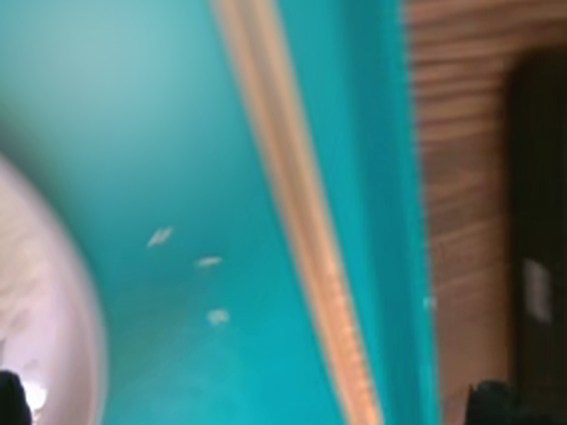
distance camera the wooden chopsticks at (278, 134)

22.1 cm

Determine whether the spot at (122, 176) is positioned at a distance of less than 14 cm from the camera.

No

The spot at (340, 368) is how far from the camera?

25.9 cm

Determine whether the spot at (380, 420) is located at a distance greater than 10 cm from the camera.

Yes

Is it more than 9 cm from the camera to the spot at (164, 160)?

Yes

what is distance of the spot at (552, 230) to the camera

23.9 cm

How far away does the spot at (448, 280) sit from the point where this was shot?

26.7 cm

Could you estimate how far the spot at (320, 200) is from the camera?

23.4 cm

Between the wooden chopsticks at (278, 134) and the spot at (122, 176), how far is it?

5.4 cm

